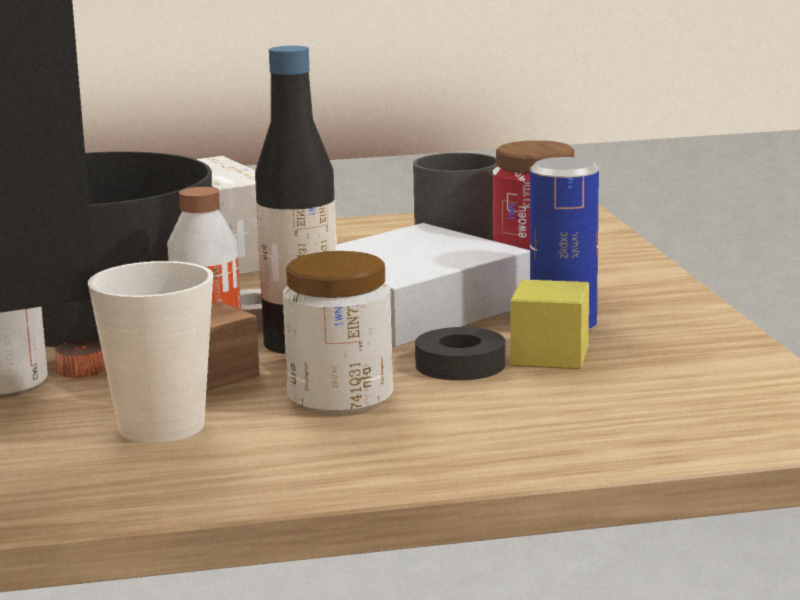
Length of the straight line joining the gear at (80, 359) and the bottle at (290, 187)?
Approximately 0.20 metres.

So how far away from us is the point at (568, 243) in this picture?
The point at (568, 243) sits about 1.26 metres away.

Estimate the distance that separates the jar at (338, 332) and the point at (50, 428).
~0.21 metres

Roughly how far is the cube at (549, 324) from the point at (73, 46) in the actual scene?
Around 0.40 metres.

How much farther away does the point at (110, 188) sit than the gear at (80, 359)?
The gap is 0.23 metres.

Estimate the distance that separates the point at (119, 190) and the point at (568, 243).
About 0.43 metres.

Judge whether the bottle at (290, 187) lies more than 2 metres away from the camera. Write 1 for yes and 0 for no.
0

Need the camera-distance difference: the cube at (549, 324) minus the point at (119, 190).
Depth difference is -0.24 metres.

